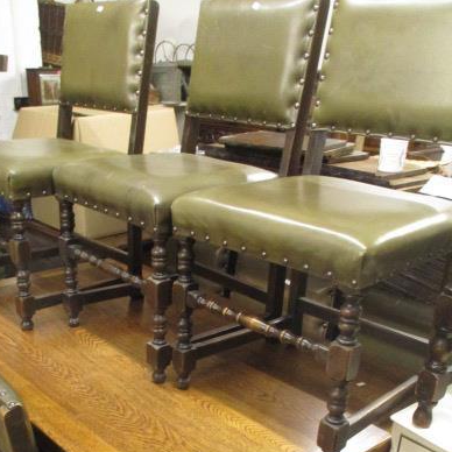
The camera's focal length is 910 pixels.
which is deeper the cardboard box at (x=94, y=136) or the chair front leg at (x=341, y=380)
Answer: The more distant is the cardboard box.
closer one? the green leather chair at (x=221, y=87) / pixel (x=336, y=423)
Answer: It's pixel (x=336, y=423).
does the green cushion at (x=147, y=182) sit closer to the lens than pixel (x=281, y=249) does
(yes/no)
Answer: No
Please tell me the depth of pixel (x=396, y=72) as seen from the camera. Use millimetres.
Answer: It's 1965 millimetres away.
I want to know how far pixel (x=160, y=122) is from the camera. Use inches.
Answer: Pixel (x=160, y=122) sits about 128.0 inches away.
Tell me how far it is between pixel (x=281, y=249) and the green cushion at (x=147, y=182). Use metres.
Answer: 0.421 metres
